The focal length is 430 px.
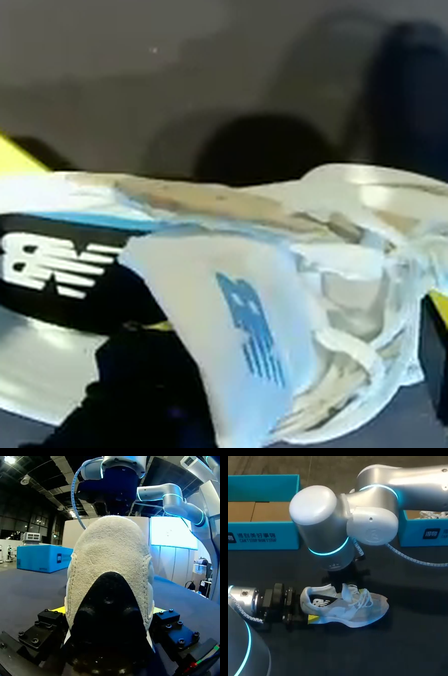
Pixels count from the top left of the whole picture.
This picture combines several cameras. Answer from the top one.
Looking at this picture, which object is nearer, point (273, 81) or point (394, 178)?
point (394, 178)

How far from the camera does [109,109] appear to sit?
0.680 ft

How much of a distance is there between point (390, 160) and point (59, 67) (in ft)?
0.603

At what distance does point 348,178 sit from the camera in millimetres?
181

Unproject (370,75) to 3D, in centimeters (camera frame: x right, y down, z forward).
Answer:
(7.5, -7.7, 20.2)

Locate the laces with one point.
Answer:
[364,289]

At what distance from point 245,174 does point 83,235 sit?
0.086m

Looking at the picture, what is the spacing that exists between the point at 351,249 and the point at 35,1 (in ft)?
0.691

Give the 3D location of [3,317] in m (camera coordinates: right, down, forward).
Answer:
(-0.102, 0.046, 0.172)

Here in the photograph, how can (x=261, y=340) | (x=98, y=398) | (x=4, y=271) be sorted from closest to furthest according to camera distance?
1. (x=98, y=398)
2. (x=261, y=340)
3. (x=4, y=271)

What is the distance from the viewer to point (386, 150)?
20.7 centimetres

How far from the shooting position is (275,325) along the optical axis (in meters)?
0.107

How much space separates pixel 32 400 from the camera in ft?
0.463

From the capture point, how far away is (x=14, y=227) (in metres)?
0.163

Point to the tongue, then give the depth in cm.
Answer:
(243,340), 9.8 cm

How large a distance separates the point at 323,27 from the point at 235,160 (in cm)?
8.4

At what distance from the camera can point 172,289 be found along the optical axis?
3.86 inches

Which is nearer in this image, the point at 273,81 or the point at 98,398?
the point at 98,398

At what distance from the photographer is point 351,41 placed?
20.0 cm
